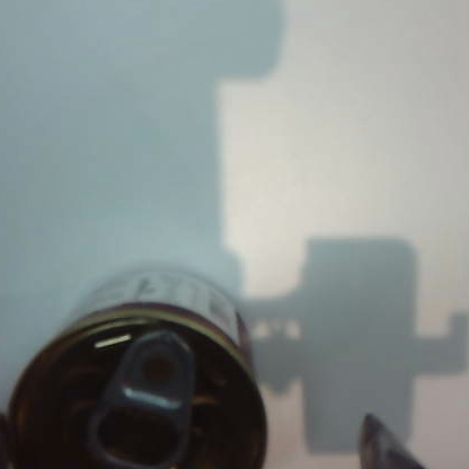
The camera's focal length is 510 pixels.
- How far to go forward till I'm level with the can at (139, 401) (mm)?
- 7 mm
